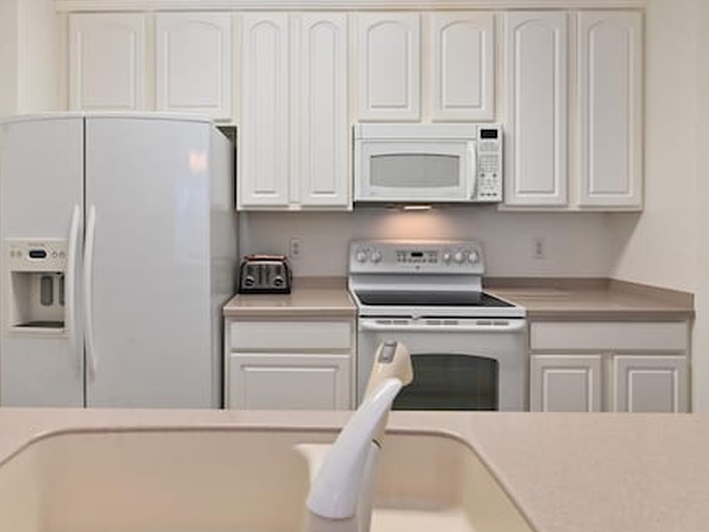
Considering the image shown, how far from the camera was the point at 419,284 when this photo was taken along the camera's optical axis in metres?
3.15

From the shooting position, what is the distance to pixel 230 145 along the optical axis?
278 cm

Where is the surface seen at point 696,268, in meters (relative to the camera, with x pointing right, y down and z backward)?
(1.45, 0.00, -2.55)

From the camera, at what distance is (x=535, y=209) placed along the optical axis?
293 centimetres

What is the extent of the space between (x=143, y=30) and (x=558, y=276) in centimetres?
261

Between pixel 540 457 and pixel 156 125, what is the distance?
1.92m

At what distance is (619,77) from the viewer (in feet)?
9.43

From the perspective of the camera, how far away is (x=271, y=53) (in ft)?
9.04

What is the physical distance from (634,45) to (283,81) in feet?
5.74

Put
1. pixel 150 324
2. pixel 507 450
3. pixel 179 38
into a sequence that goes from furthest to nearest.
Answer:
pixel 179 38
pixel 150 324
pixel 507 450

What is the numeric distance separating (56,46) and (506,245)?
263cm

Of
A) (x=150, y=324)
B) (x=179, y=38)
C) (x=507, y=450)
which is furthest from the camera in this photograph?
(x=179, y=38)

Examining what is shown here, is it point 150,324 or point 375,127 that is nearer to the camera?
point 150,324

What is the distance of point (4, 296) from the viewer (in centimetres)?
221

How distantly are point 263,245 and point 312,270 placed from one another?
31cm

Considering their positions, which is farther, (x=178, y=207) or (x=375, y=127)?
(x=375, y=127)

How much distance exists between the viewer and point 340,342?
2542mm

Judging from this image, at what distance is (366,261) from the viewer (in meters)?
3.10

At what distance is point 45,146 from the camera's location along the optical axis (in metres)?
2.17

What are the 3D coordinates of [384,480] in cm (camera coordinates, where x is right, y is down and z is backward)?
(5, 37, -102)

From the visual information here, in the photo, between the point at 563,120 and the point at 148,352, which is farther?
the point at 563,120

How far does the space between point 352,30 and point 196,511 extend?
2445mm

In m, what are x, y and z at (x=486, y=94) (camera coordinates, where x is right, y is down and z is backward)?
(0.66, -0.86, -2.85)
